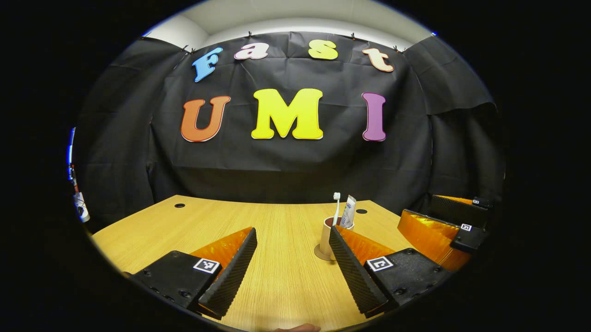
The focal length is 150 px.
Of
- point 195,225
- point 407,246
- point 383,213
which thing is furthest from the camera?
point 383,213

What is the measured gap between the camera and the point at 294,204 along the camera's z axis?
0.69 metres

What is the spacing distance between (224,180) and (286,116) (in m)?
0.45

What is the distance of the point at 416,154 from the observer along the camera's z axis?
65.8 cm

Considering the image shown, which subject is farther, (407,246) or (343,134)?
(343,134)

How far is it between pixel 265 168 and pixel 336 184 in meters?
0.35

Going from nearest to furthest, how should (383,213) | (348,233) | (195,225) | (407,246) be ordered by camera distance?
1. (348,233)
2. (407,246)
3. (195,225)
4. (383,213)

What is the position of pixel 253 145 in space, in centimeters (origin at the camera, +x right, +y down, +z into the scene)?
(-18.4, -12.6, 64.6)

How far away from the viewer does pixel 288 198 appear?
687 millimetres

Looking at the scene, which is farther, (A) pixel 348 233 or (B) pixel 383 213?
(B) pixel 383 213

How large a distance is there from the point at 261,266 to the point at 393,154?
82.8 cm

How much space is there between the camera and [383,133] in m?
0.65

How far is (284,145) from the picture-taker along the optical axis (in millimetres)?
650

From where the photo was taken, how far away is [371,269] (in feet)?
0.20

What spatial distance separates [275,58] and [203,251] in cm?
92.5

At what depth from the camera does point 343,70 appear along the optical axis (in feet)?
2.10

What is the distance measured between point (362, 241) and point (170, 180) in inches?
36.26

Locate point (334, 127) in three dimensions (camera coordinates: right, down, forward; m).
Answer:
(0.194, -0.230, 0.659)

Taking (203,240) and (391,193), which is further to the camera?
(391,193)

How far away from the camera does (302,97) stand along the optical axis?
2.069 feet

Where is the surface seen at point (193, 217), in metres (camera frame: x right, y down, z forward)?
(-0.388, 0.213, 0.445)

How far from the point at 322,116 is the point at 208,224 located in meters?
0.70

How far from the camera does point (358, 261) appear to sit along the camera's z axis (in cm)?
8.0
